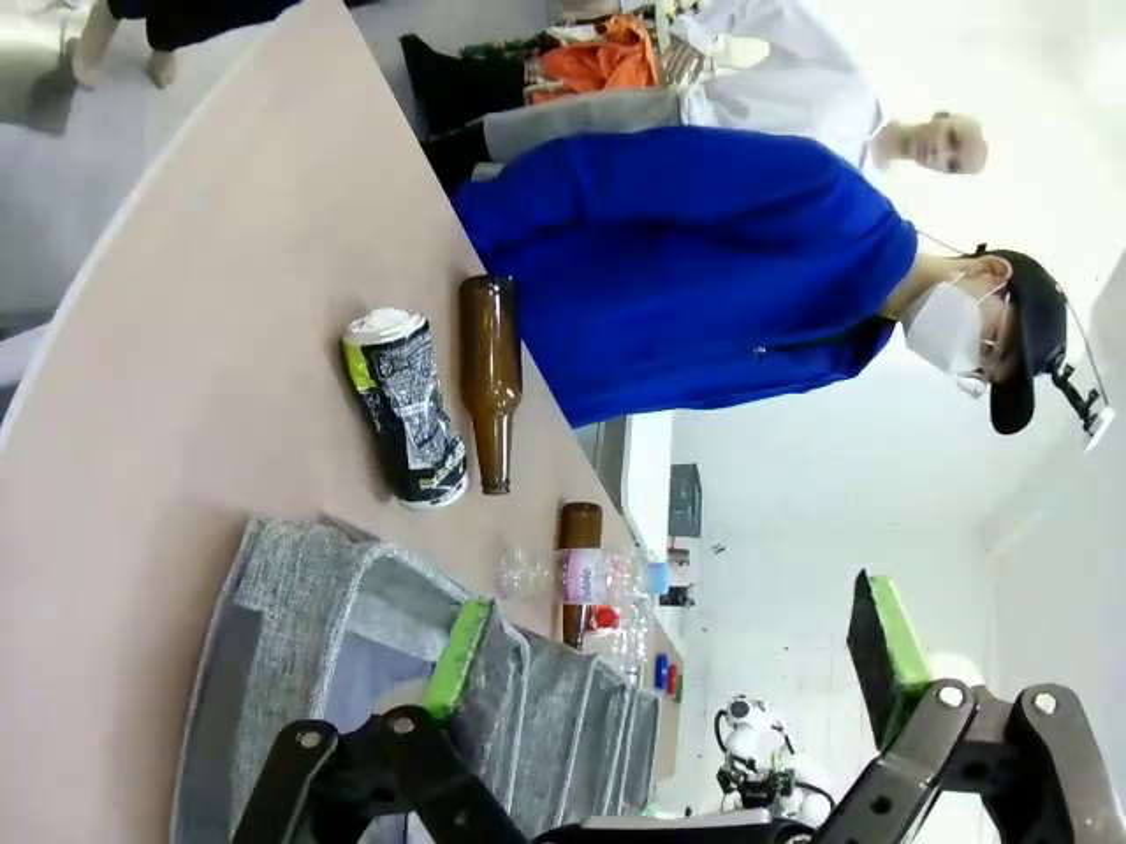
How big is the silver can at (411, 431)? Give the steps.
Real size ≈ 13.5 cm
Endpoints: (376, 310), (432, 505)
Size in the image = √((432 − 376)² + (505 − 310)²) = 203 px
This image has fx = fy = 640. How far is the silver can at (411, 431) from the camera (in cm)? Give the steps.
Depth = focal length × real size ÷ size in the image = 640 × 13.5 ÷ 203 = 42.6 cm
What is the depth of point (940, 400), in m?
2.646
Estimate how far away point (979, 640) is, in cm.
297.6
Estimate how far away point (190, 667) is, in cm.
26.0
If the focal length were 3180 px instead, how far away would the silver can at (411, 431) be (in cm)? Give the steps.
Depth = focal length × real size ÷ size in the image = 3180 × 13.5 ÷ 203 = 211.5 cm
